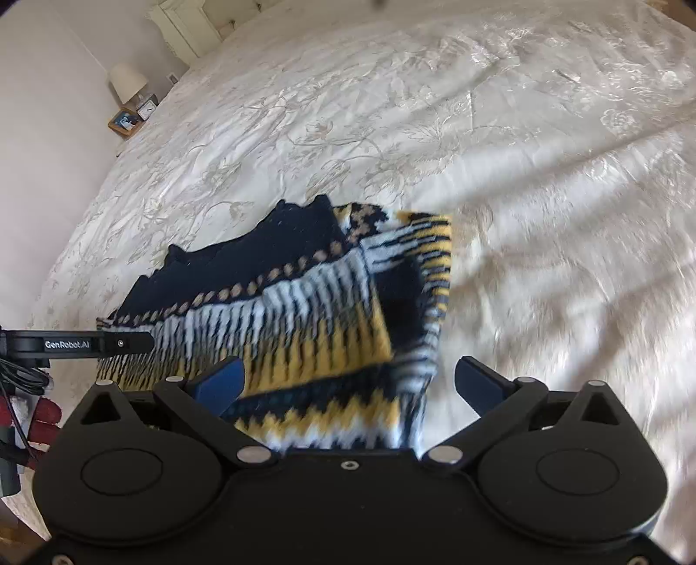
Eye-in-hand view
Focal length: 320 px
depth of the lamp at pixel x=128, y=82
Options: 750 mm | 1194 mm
1194 mm
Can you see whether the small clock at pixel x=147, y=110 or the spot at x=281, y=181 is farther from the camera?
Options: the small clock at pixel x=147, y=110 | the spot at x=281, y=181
the small clock at pixel x=147, y=110
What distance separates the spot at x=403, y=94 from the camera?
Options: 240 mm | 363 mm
363 mm
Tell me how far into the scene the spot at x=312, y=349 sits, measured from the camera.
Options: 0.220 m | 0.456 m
0.220 m
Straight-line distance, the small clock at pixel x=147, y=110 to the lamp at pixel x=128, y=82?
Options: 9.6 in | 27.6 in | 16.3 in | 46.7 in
9.6 in
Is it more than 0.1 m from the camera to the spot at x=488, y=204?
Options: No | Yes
Yes
